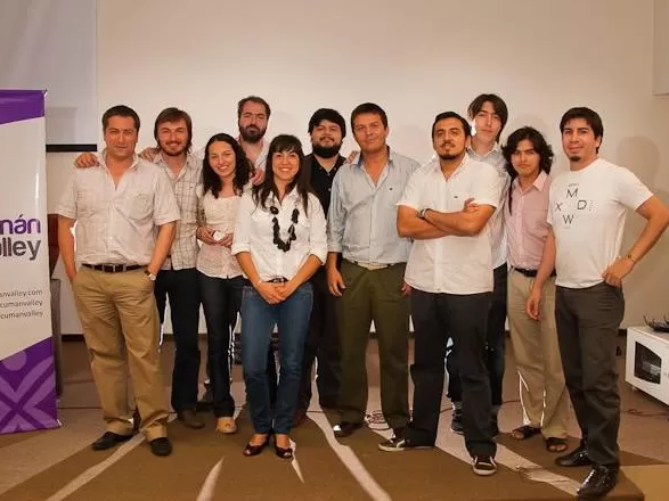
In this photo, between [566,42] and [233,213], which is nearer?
[233,213]

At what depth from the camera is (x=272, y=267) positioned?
336 cm

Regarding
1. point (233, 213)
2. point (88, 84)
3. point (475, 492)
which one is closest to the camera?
point (475, 492)

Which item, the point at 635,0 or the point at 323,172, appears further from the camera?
the point at 635,0

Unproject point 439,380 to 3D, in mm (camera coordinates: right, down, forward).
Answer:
(517, 644, 3464)

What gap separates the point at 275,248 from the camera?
133 inches

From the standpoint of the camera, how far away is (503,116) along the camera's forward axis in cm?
377

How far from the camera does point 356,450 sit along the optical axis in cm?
358

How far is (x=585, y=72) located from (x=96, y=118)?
444 centimetres

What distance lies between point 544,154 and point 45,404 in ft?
9.90

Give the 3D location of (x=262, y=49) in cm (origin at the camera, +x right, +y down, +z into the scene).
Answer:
(-64, -180, 626)

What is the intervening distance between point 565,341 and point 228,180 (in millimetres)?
1864

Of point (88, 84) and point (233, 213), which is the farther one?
point (88, 84)

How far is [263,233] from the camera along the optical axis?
3.37 metres

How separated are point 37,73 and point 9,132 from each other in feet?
8.38

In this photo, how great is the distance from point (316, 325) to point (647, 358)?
220 centimetres

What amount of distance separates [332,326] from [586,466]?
151 centimetres

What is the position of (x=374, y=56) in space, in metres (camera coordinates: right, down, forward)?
(0.36, -1.75, 6.33)

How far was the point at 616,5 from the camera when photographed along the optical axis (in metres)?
6.44

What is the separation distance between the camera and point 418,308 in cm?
337

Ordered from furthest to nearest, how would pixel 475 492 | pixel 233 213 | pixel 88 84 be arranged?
pixel 88 84, pixel 233 213, pixel 475 492

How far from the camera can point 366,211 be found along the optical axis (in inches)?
143

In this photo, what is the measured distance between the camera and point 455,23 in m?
6.38
